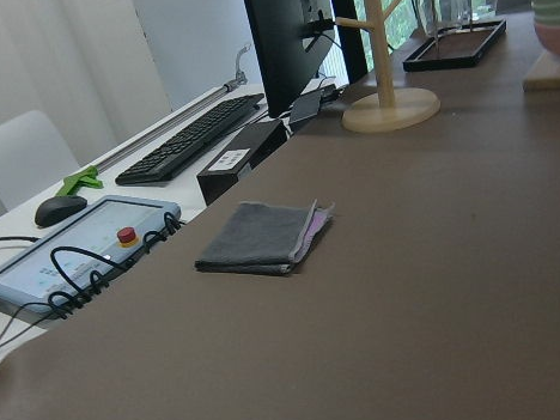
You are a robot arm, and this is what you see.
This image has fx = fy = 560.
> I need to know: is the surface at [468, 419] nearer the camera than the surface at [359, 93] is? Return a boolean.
True
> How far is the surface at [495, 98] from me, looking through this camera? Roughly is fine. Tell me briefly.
830 millimetres, roughly.
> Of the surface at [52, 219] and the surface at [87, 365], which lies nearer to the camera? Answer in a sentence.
I'd say the surface at [87, 365].
